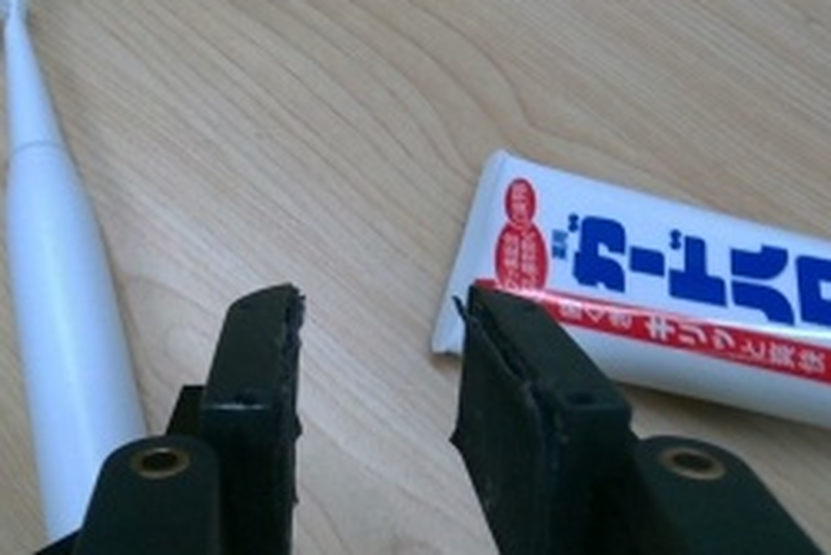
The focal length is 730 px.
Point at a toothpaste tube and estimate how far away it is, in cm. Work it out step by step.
Location: (742, 314)
Opposite edges: (728, 402), (766, 227)
Apparent size = √((766 − 728)² + (402 − 227)²) = 179 px
Real size ≈ 4.2 cm
Depth = focal length × real size / apparent size = 730 × 4.2 / 179 = 17.1 cm
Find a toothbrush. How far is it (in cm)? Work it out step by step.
Location: (81, 390)
Opposite edges: (8, 248), (97, 235)
Apparent size = √((97 − 8)² + (248 − 235)²) = 90 px
Real size ≈ 2.2 cm
Depth = focal length × real size / apparent size = 730 × 2.2 / 90 = 17.8 cm
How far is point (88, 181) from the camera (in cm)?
21.2
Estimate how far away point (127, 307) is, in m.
0.19
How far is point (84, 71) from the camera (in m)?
0.23
